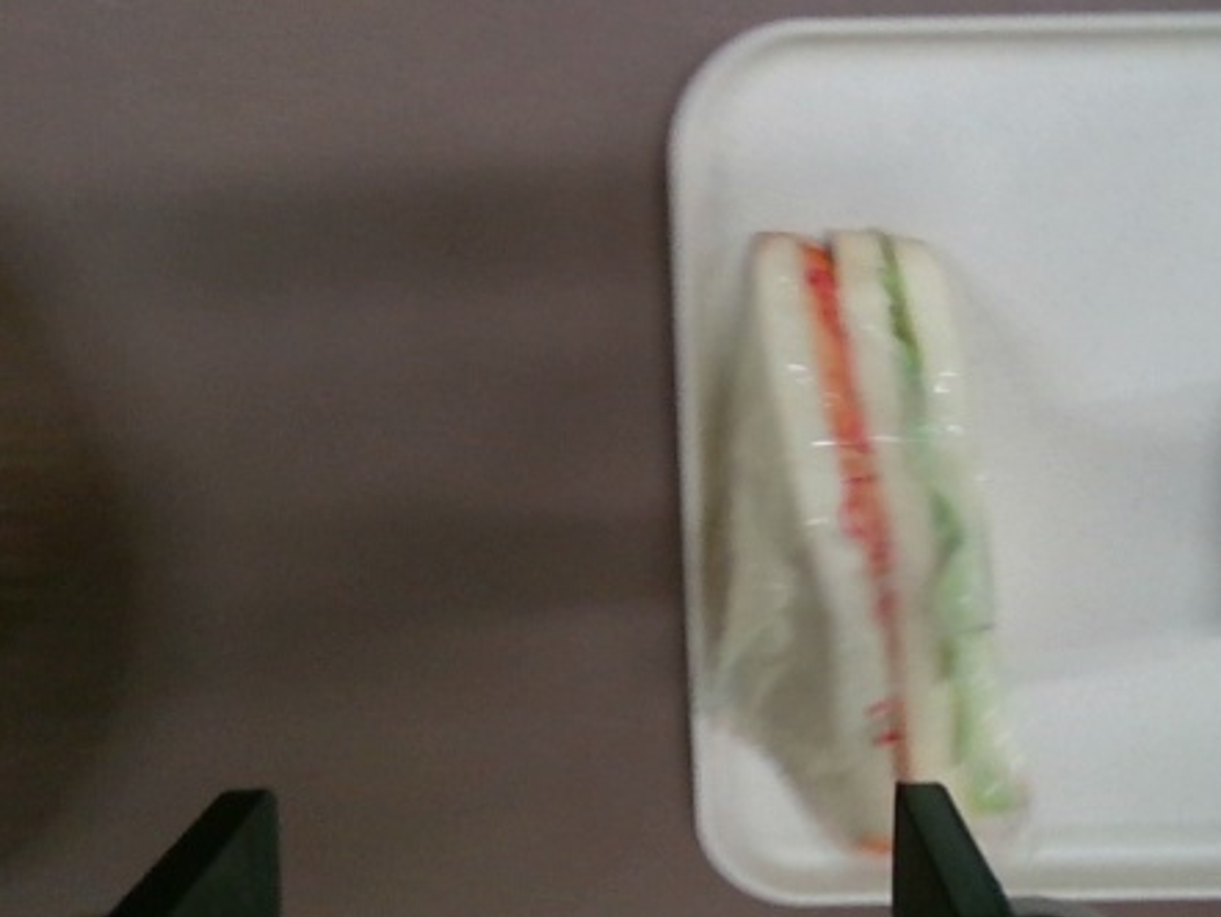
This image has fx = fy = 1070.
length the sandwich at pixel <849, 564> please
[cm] 14.9 cm.
